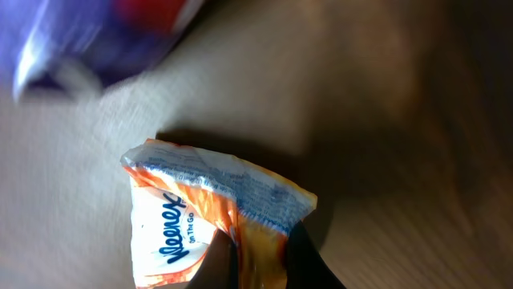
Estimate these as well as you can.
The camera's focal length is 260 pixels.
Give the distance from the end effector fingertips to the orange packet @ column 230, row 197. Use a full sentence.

The orange packet @ column 230, row 197 sits 2.4 centimetres from the gripper's fingertips.

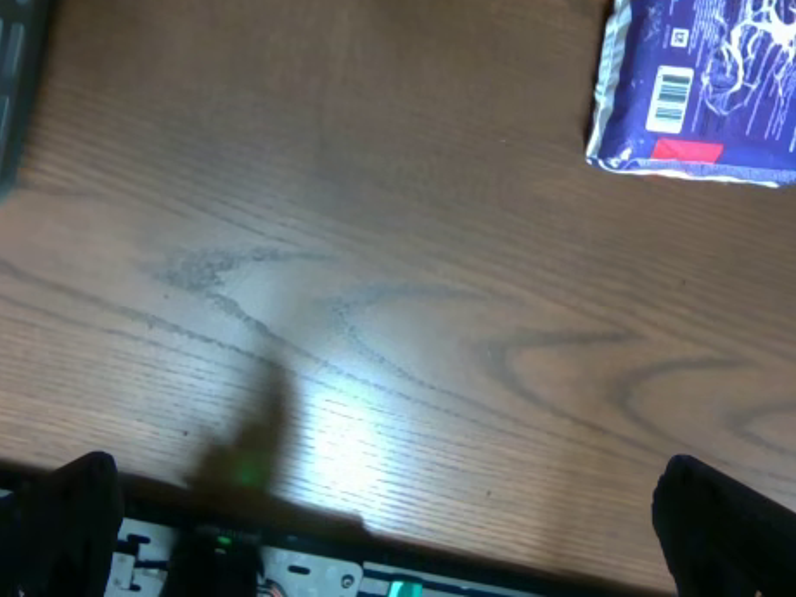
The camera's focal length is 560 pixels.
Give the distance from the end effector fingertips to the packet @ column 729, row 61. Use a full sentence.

The packet @ column 729, row 61 sits 30.5 centimetres from the gripper's fingertips.

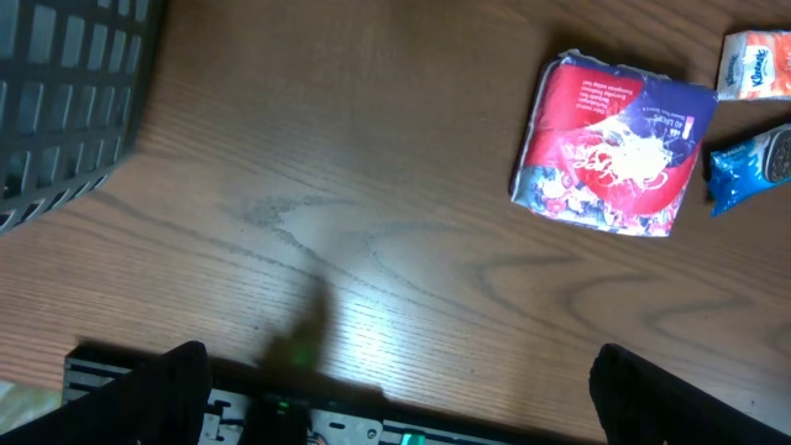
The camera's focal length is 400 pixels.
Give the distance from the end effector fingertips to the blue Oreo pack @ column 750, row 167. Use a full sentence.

The blue Oreo pack @ column 750, row 167 sits 40.9 centimetres from the gripper's fingertips.

